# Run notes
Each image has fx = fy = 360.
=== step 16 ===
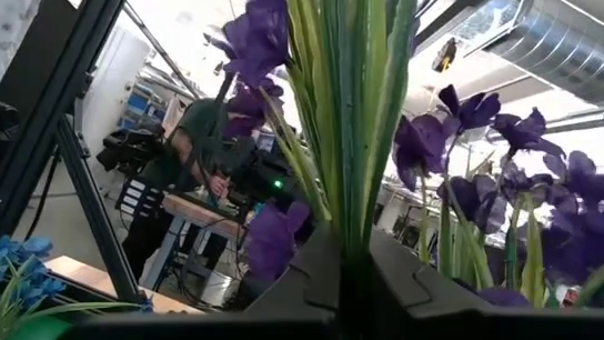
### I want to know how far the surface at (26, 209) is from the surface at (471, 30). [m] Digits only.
2.60

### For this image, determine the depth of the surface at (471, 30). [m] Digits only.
2.37

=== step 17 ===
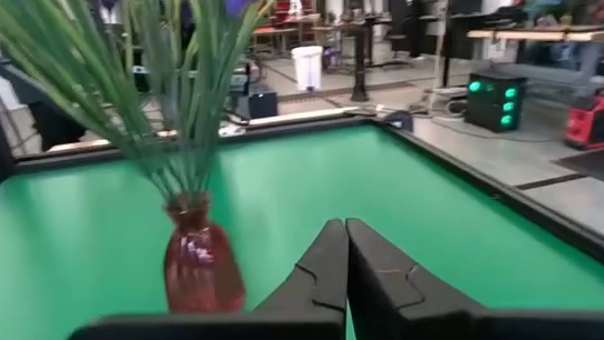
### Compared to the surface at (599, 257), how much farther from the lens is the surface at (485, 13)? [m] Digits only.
3.32

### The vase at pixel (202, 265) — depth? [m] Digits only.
0.27

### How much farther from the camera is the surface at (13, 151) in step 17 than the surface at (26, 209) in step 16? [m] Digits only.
0.23

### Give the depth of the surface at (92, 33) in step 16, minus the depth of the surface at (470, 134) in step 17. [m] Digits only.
-2.79

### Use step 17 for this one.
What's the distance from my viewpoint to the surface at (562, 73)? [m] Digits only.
2.87

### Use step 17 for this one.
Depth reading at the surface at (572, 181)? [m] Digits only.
2.28

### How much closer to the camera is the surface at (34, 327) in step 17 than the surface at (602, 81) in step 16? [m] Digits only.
2.05

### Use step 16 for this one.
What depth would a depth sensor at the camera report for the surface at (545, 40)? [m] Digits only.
2.21

